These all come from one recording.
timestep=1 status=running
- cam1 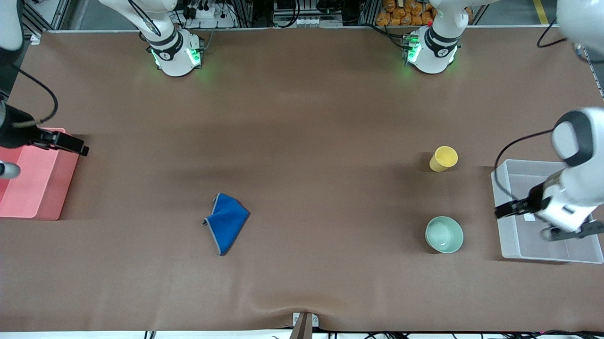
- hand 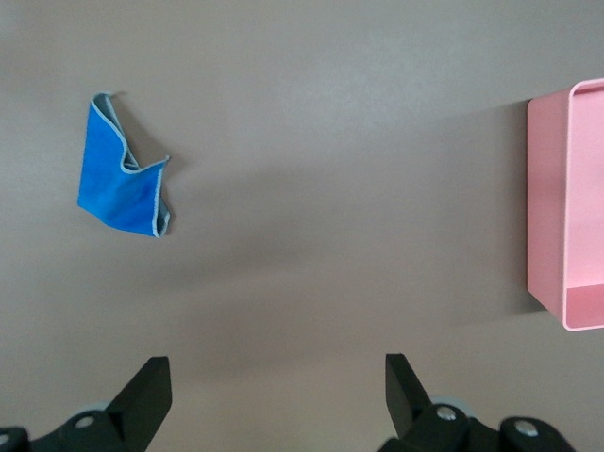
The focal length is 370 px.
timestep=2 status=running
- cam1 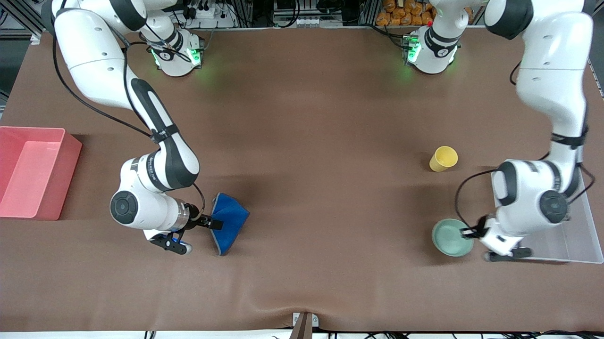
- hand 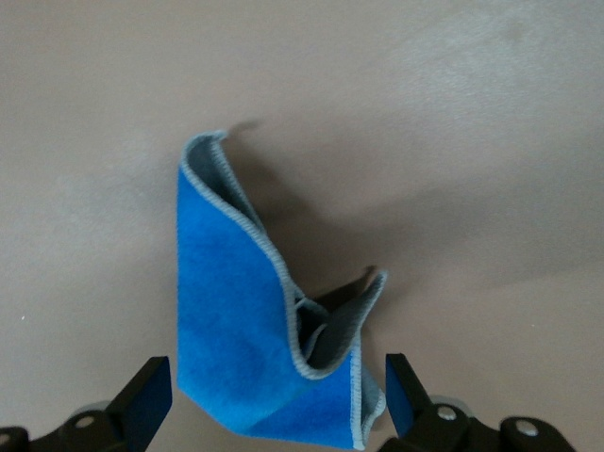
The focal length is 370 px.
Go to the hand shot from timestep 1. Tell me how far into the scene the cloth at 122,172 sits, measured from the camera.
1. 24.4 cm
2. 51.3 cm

2

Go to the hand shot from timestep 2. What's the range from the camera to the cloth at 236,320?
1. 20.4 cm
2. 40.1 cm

1

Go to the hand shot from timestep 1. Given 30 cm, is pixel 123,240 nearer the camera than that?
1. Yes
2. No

2

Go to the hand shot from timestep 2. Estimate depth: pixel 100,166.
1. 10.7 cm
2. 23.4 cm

2

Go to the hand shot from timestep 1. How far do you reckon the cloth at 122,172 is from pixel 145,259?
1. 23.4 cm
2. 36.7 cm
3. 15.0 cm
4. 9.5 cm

3

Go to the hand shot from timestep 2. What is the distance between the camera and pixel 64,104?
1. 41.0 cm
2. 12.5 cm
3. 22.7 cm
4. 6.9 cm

3

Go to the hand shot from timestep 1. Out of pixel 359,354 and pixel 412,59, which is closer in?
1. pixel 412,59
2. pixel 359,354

1

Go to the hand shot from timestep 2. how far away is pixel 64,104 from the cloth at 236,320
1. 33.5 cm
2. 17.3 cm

2

